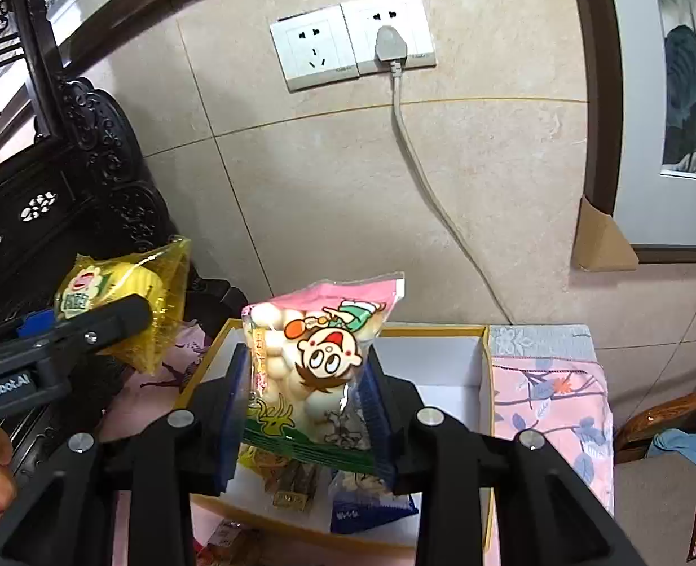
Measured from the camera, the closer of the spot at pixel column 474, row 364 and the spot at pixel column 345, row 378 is the spot at pixel column 345, row 378.
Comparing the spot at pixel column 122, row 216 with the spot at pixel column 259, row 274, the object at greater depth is the spot at pixel column 259, row 274.
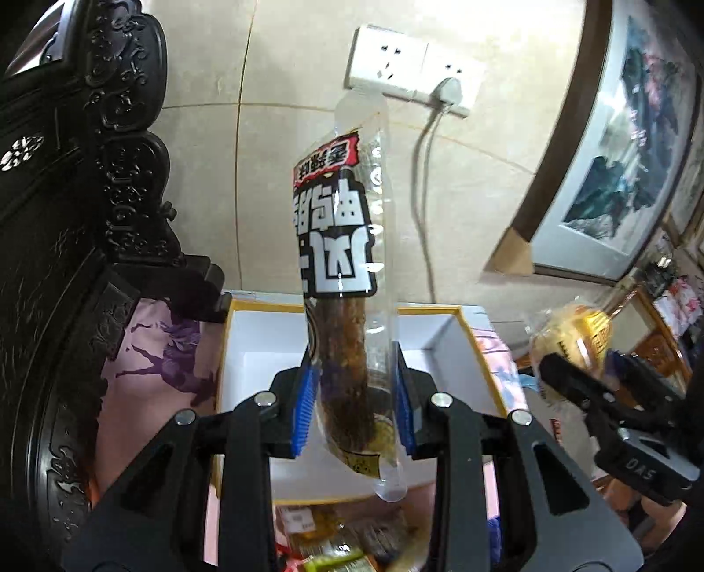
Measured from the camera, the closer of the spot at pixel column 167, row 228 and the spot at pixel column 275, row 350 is the spot at pixel column 167, row 228.
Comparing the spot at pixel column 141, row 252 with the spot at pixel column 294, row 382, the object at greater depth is the spot at pixel column 141, row 252.
